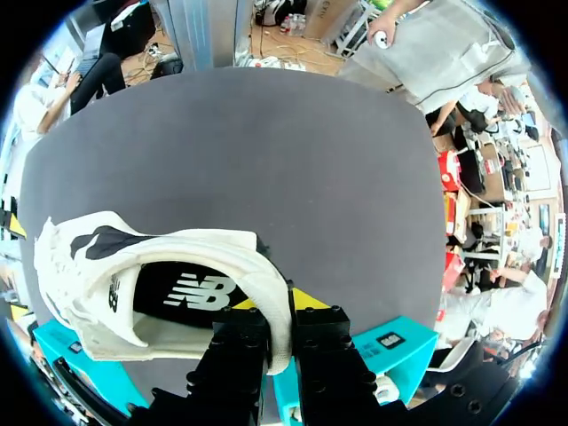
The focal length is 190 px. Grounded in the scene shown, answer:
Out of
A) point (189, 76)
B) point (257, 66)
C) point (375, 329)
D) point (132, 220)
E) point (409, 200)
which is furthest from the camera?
point (257, 66)

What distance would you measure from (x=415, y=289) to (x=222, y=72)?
0.745 m

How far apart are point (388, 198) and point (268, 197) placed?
0.908ft

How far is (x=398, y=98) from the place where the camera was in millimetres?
429

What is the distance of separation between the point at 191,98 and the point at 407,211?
569 mm

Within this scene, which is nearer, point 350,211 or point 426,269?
point 350,211

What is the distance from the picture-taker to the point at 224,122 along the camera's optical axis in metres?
0.318

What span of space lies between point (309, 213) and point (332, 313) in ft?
0.888

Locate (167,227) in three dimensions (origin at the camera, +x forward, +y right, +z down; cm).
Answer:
(29.0, -20.5, 1.8)

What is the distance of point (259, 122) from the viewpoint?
332 millimetres

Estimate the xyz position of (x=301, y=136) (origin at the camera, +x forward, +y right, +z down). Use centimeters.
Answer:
(34.9, 3.8, -16.1)

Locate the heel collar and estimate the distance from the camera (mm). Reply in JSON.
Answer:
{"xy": [270, 292], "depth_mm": 88}

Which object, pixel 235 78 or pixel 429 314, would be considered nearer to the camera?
pixel 235 78

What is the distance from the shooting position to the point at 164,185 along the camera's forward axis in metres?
0.291

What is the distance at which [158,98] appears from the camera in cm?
28.6

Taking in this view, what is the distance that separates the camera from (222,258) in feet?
0.295

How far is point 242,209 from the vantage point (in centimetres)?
31.9

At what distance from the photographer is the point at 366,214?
1.216 feet
